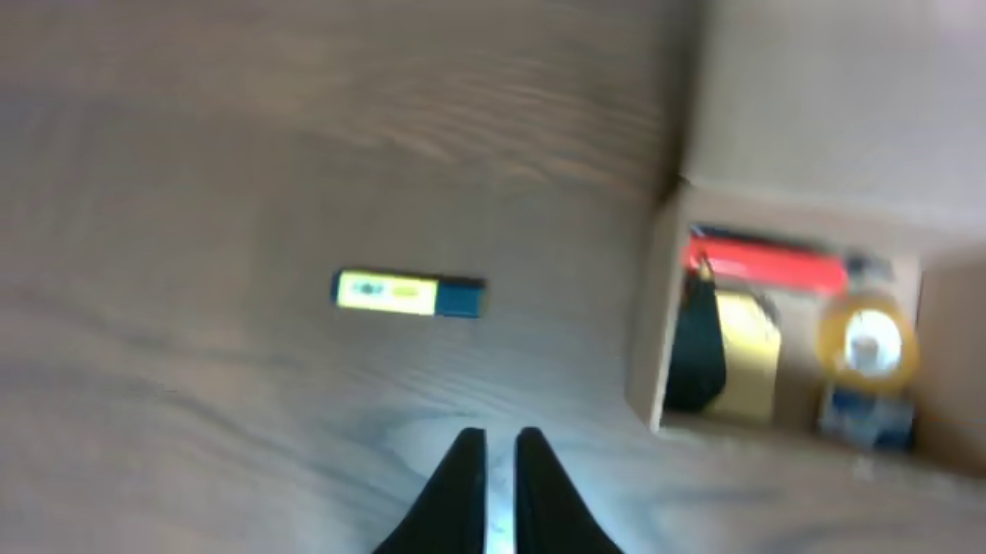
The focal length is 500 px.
What forward advance puts the fingertips level with the yellow tape roll? Reply in plain English. The along-axis distance from the fingertips to the yellow tape roll works out to 21.3 cm.
Where's the yellow tape roll relative to the claw, left or right? Reply in plain English. To bring the tool in line with the yellow tape roll, nudge it right.
